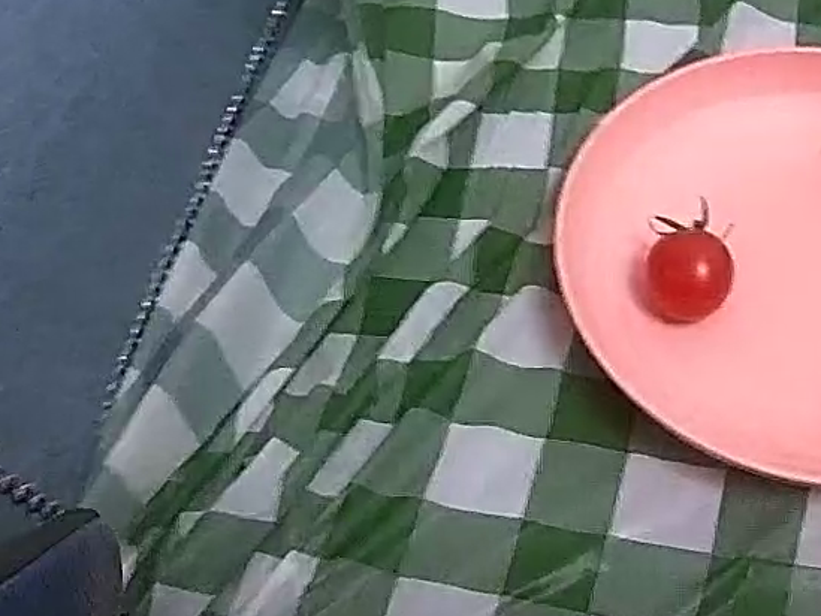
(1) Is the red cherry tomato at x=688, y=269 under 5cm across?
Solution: yes
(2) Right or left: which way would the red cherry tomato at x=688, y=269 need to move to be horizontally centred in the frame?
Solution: left
